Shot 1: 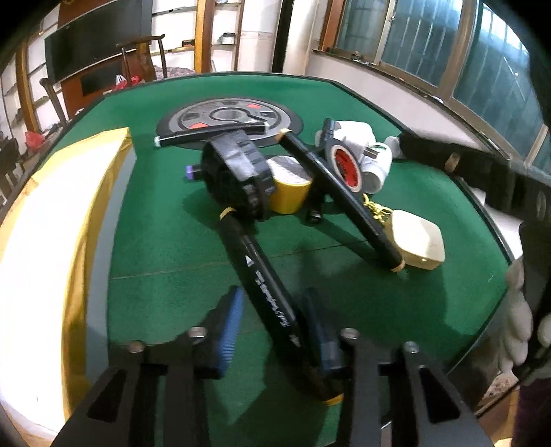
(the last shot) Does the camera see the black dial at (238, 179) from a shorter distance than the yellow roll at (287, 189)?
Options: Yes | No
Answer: Yes
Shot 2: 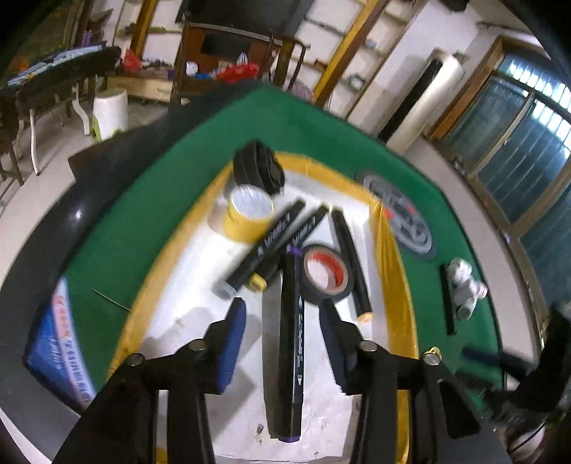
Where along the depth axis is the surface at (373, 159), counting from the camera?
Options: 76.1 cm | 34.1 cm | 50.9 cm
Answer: 50.9 cm
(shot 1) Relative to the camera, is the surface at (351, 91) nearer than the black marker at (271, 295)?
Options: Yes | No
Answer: No
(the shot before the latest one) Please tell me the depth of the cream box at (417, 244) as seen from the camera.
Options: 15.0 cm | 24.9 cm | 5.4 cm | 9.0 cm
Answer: 15.0 cm
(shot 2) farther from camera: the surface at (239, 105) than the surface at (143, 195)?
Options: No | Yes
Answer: Yes
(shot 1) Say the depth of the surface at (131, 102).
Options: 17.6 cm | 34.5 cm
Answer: 34.5 cm
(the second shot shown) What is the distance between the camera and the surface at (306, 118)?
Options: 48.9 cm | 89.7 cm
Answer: 48.9 cm
